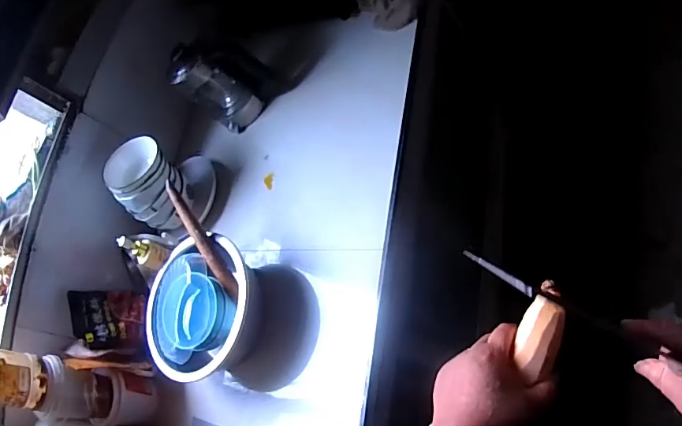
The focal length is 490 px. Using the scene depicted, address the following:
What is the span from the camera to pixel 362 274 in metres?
0.780

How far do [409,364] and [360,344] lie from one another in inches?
4.06

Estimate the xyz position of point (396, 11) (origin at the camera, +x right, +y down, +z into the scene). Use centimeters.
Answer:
(10.3, -41.4, 93.1)

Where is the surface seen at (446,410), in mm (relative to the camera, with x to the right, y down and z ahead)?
(89, 168, 385)

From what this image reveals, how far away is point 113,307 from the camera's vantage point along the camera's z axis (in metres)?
0.932

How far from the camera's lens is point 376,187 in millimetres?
811

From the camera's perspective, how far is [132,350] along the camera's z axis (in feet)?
2.960

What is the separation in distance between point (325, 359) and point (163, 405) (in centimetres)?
36.2

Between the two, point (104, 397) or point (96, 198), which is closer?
point (104, 397)

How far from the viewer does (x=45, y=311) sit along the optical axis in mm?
805

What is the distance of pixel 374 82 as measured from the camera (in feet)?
2.963

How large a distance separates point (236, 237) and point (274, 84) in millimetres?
335

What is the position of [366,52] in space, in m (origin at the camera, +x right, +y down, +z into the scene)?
(0.046, -0.327, 0.947)

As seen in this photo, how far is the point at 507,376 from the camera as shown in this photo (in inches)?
14.88

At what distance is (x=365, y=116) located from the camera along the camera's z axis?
2.886ft

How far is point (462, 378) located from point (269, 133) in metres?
0.722

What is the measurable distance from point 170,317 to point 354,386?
0.334 metres

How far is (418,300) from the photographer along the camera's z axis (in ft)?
2.722

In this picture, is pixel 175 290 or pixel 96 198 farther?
pixel 96 198

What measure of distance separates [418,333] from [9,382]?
729 mm
